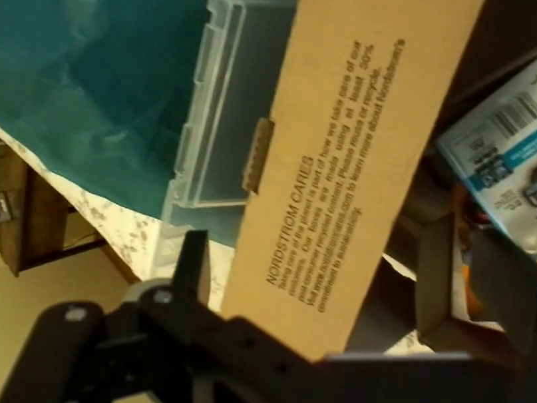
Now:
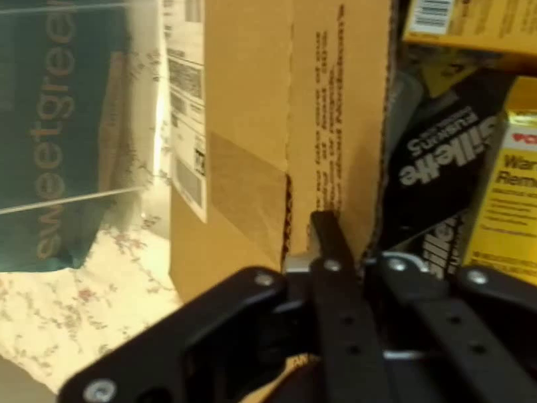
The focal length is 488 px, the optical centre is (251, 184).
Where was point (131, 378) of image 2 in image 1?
on the gripper
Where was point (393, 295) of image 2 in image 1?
on the gripper
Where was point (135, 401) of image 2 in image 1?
on the gripper
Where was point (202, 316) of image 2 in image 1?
on the gripper
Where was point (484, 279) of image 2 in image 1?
on the gripper
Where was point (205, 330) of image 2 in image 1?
on the gripper
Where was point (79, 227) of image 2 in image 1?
hidden
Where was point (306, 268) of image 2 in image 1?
on the gripper
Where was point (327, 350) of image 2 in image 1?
on the gripper
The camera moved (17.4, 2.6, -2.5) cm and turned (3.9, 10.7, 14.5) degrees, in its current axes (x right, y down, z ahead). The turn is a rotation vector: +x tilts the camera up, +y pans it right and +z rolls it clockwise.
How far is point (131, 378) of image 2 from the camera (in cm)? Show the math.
In image 1: it moves with the camera, so can't triangulate
Depth by eye ≈ 8.8 cm
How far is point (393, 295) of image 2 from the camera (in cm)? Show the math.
In image 1: it moves with the camera, so can't triangulate
Depth by eye ≈ 11.5 cm
